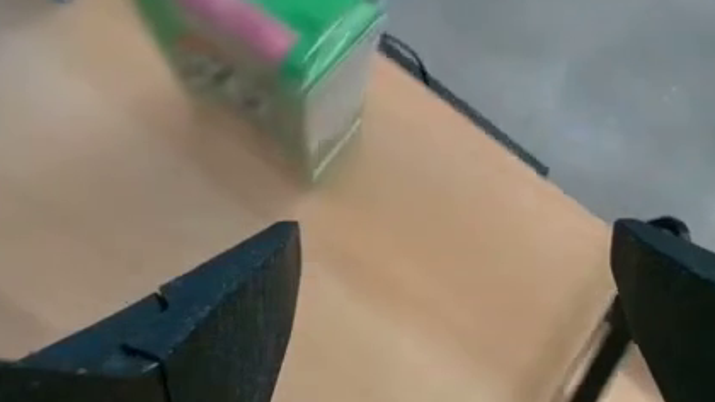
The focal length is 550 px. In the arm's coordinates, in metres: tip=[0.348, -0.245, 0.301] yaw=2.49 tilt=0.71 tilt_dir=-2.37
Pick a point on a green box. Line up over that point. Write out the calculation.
Green box: pixel (300, 94)
Where the gripper would land: (392, 300)
Offset right in the picture: about -0.038 m
Offset up in the picture: about 0.049 m
Picture right, in the arm's axes = (cos(yaw), sin(yaw)) = (cos(2.49), sin(2.49)) = (-0.795, 0.606)
Picture up, in the arm's axes = (-sin(yaw), cos(yaw)) = (-0.606, -0.795)
Move = offset right * picture right + offset up * picture up = -0.038 * (-0.795, 0.606) + 0.049 * (-0.606, -0.795) = (0.001, -0.062) m
New position = tip + move = (0.348, -0.245) + (0.001, -0.062) = (0.349, -0.307) m
Distance to move = sqrt(0.001^2 + (-0.062)^2) = 0.062 m
Lined up before the move (within 0.02 m)? 0.062 >= 0.02, so no
